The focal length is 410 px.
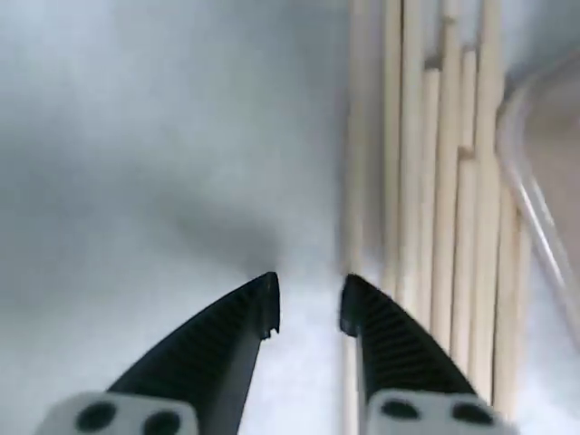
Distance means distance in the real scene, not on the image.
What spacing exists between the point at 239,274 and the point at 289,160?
4.0cm

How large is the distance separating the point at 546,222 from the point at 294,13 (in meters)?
0.104

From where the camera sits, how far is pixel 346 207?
0.435 feet

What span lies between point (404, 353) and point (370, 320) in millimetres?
14

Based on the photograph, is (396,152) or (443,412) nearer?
(443,412)

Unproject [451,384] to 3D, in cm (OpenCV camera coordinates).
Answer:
(3.1, 3.4, 8.4)

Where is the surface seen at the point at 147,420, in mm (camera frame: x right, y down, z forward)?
(-26, 35, 72)

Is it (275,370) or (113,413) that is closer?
(113,413)

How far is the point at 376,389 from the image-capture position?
0.084m

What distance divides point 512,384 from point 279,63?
13.7 centimetres

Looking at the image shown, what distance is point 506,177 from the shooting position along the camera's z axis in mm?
130

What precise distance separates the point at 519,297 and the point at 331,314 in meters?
0.066

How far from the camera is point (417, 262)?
0.137 metres

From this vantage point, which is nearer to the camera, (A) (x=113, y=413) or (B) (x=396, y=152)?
(A) (x=113, y=413)

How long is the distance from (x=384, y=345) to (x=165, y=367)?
50mm

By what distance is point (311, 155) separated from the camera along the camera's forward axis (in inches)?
5.00

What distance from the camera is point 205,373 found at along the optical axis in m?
0.088

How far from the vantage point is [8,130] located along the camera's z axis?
0.383 ft

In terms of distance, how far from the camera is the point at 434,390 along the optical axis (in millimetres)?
83

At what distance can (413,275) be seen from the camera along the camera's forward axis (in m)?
0.137

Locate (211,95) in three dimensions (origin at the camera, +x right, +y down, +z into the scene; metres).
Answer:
(-0.026, -0.036, 0.121)
